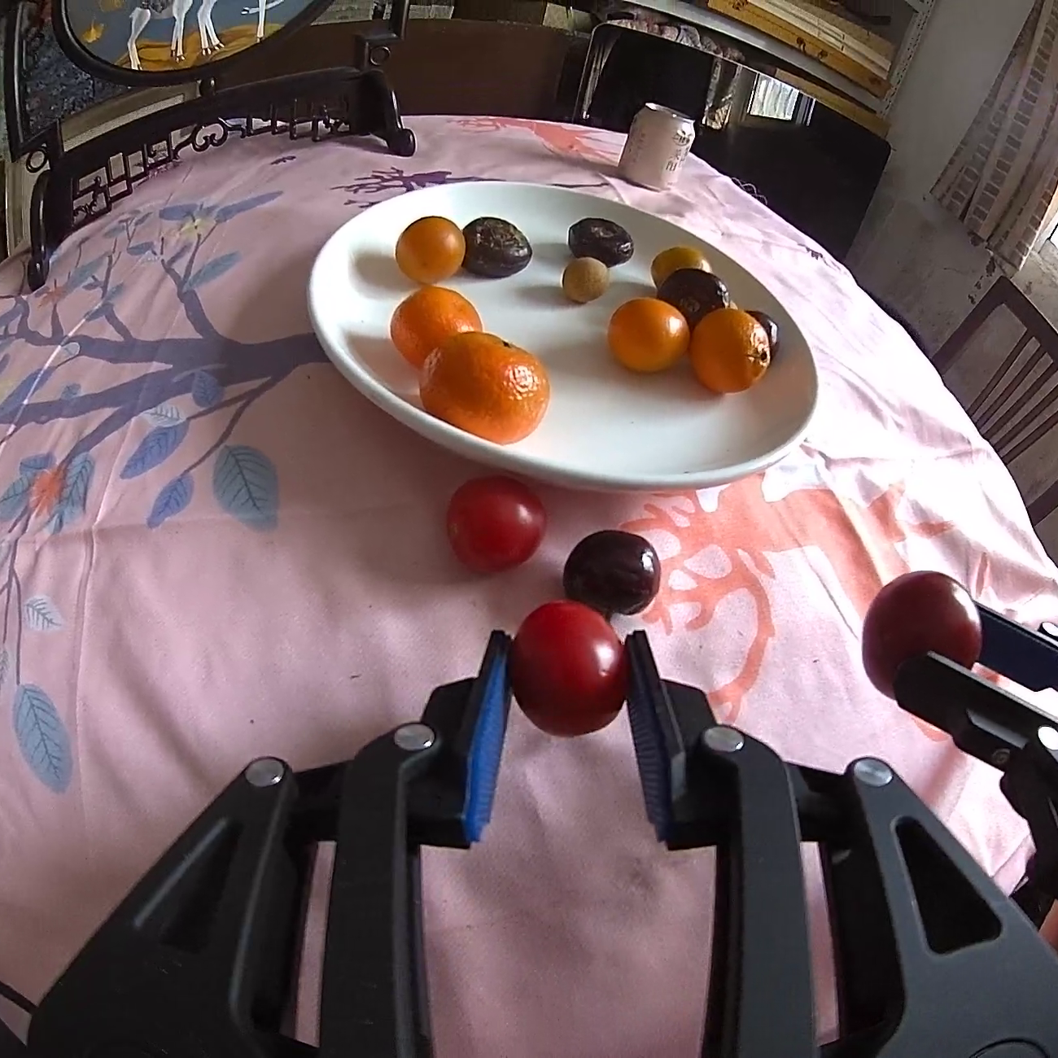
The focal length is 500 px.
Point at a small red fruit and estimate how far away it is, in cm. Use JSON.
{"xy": [567, 666], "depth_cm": 10.8}
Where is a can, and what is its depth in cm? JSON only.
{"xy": [657, 145], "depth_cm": 39.2}
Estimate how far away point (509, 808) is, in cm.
12.4
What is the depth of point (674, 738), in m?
0.08
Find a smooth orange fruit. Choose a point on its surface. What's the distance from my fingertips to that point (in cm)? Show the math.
Where the fingertips would meet: pixel (564, 647), depth ≈ 13.1 cm
Smooth orange fruit: pixel (482, 383), depth ≈ 15.3 cm
Forward = object depth - fingertip depth = 15.3 - 13.1 = 2.2 cm
Right of the fingertips ≈ -2.6 cm
Down from the fingertips ≈ -7.7 cm
Total distance = √(forward² + right² + down²) = √(2.2² + (-2.6)² + (-7.7)²) = 8.4 cm
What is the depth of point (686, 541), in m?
0.19
